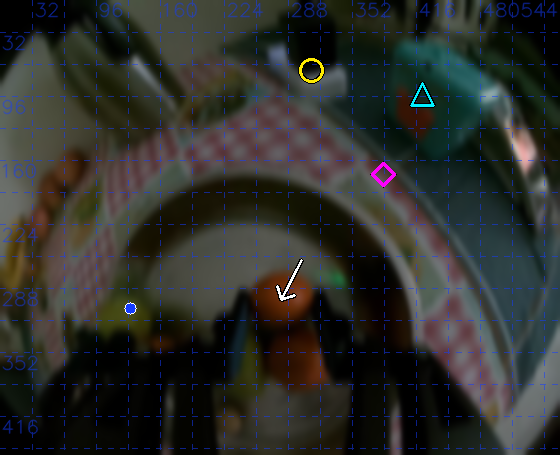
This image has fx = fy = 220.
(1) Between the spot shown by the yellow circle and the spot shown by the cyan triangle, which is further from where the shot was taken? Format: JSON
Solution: {"value": "spot shown by the yellow circle"}
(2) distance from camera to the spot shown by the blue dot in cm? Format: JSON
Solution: {"value_cm": 11.9}
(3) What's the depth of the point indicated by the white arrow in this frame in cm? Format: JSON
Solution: {"value_cm": 10.6}
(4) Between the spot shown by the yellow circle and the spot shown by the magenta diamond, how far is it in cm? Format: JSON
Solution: {"value_cm": 12.3}
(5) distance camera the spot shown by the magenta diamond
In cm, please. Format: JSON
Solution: {"value_cm": 15.1}
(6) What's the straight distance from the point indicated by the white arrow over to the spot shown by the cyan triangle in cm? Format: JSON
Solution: {"value_cm": 17.2}
